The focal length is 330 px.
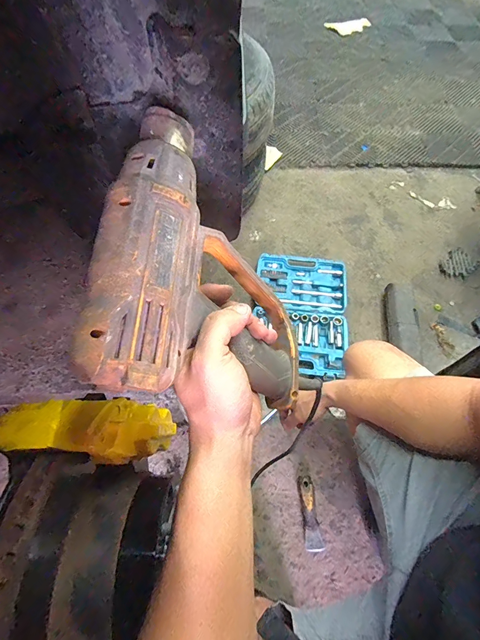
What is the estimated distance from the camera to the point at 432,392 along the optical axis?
0.457 m

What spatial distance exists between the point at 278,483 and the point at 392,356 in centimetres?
40.2

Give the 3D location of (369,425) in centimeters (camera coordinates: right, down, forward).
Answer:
(22.2, 18.1, 55.8)

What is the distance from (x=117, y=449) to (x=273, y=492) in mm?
563

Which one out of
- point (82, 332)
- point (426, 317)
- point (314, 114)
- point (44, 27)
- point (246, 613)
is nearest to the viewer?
point (82, 332)

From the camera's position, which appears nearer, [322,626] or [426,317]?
[322,626]

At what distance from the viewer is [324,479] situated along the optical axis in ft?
2.515

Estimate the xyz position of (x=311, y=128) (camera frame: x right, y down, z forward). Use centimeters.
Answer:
(29.6, -79.2, 134.5)

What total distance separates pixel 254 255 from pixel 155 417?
82.7 centimetres

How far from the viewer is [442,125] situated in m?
1.385

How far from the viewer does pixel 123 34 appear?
298 millimetres

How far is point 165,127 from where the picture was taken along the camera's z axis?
267mm

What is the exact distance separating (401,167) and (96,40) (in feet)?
4.137

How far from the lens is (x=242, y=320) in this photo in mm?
244

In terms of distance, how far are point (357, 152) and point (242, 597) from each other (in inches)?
56.88

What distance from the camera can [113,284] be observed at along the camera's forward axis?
0.204m

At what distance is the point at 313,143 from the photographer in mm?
1328

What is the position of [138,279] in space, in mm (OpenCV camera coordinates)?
(-64, -25, 206)

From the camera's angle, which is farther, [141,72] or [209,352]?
[141,72]

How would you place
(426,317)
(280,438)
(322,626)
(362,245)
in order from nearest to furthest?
(322,626)
(280,438)
(426,317)
(362,245)

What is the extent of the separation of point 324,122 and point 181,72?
130.5 centimetres

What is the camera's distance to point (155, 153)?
245mm

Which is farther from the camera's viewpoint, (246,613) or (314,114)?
(314,114)
